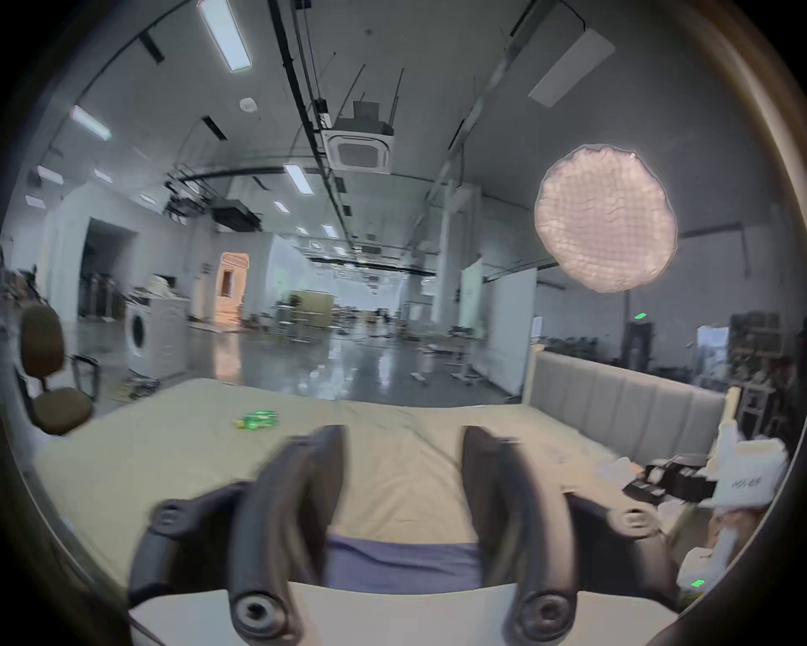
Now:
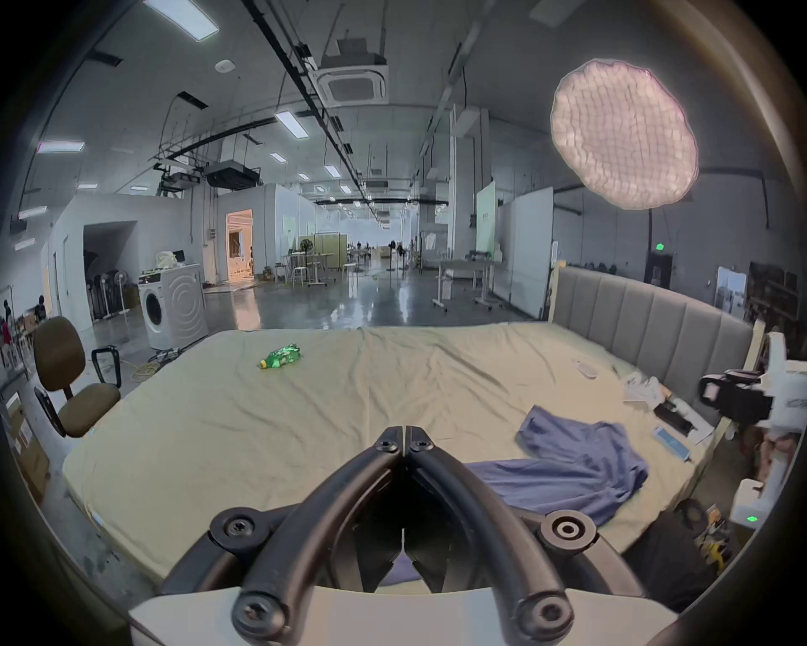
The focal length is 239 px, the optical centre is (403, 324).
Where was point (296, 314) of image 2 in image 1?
[276, 369]
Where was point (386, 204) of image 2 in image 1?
[377, 270]
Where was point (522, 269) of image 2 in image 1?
[502, 347]
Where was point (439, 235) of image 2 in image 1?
[425, 307]
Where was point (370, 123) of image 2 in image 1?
[373, 189]
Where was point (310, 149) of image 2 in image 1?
[311, 205]
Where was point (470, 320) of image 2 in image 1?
[447, 395]
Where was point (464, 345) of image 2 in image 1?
[436, 429]
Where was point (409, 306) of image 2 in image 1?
[388, 377]
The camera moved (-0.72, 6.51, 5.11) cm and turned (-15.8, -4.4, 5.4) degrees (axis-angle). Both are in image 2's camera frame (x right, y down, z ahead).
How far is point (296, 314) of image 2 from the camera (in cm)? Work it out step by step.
Same point in image 1: (276, 369)
Lens distortion: too large to triangulate
Estimated depth ≈ 326.6 cm
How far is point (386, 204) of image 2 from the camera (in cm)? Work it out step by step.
Same point in image 1: (377, 270)
Lens distortion: too large to triangulate
Estimated depth ≈ 675.4 cm
